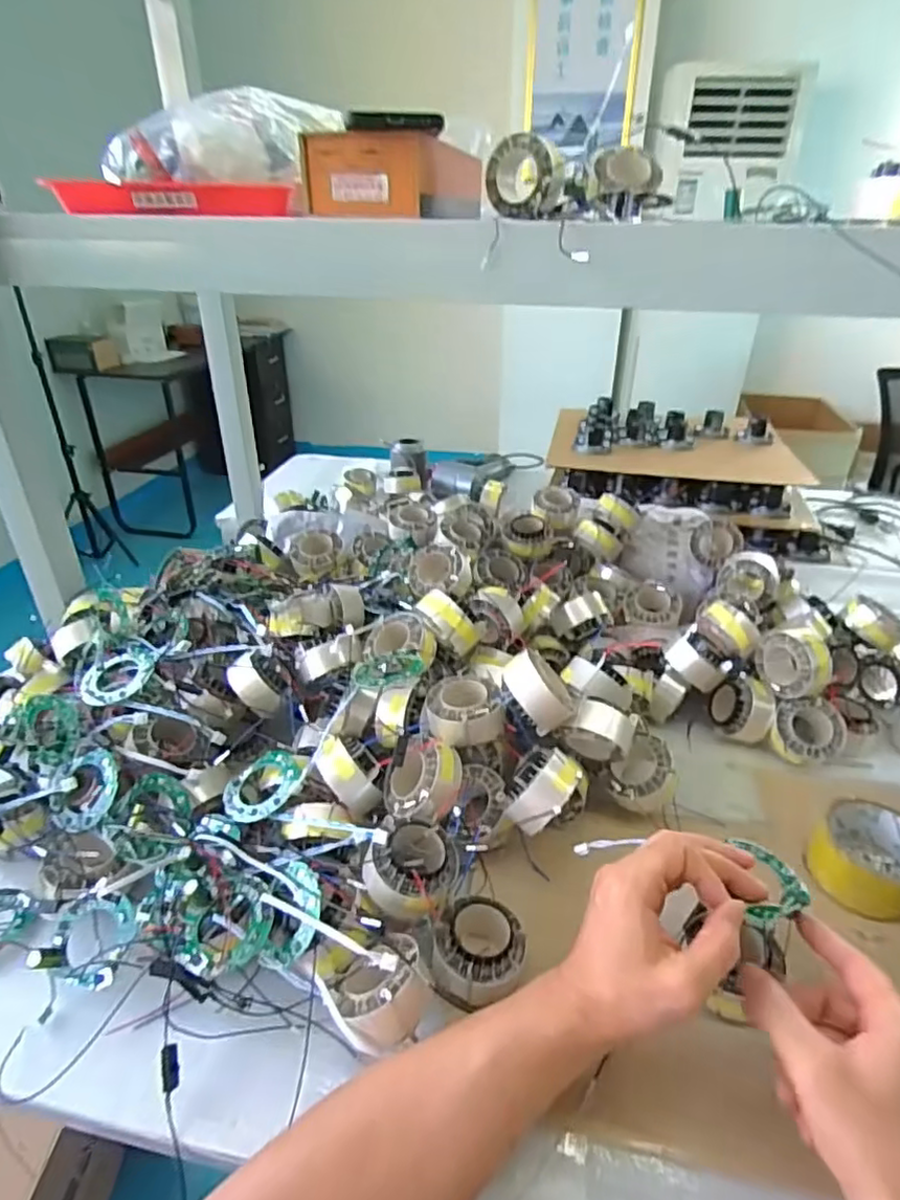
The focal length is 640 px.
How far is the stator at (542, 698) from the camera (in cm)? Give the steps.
Edge pixels: (507, 663), (567, 723)
Real size ≈ 7.4 cm
Size in the image = √((567 - 507)² + (723 - 663)²) = 85 px
Depth = focal length · real size / size in the image = 640 · 7.4 / 85 = 55.7 cm
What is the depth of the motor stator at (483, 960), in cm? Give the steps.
Edge pixels: (475, 895), (475, 1010)
Real size ≈ 8.2 cm
Size in the image = 1010 - 895 = 115 px
Depth = focal length · real size / size in the image = 640 · 8.2 / 115 = 45.6 cm
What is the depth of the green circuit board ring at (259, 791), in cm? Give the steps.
Edge pixels: (226, 817), (302, 757)
Real size ≈ 8.2 cm
Size in the image = √((302 - 226)² + (817 - 757)²) = 97 px
Depth = focal length · real size / size in the image = 640 · 8.2 / 97 = 54.1 cm
